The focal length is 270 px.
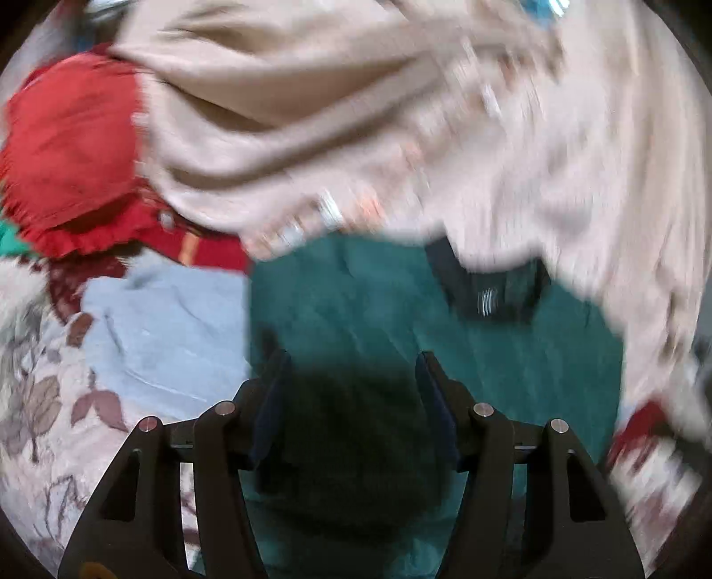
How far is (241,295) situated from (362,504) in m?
0.219

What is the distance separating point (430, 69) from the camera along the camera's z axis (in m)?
0.242

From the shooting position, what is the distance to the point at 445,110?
26.8 cm

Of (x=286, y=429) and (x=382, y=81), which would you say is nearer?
(x=286, y=429)

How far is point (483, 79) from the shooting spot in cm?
24.7

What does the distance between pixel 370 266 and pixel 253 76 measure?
0.259 m

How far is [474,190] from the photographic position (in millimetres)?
303

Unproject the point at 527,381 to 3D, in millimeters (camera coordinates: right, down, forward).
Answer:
(169, 86, 218)

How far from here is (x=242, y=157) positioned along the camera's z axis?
27.3 cm

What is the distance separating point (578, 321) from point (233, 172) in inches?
18.11

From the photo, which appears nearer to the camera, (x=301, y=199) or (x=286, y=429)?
(x=286, y=429)

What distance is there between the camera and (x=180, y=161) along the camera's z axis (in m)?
0.263

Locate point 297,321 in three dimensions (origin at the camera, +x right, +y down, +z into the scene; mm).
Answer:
(-47, 24, 226)

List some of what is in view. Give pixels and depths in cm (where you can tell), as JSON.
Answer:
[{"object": "black collar", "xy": [484, 293], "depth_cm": 26.0}, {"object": "floral bedspread", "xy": [40, 401]}, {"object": "teal quilted puffer jacket", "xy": [382, 307], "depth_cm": 24.6}, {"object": "light blue towel", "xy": [169, 329], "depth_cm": 21.7}, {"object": "red ruffled pillow", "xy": [71, 151]}, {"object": "large beige cloth", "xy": [400, 111], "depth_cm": 28.0}]

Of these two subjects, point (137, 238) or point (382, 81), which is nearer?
point (382, 81)

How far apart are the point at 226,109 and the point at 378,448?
1.320 feet

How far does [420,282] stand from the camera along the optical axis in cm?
25.6

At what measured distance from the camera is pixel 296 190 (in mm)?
283
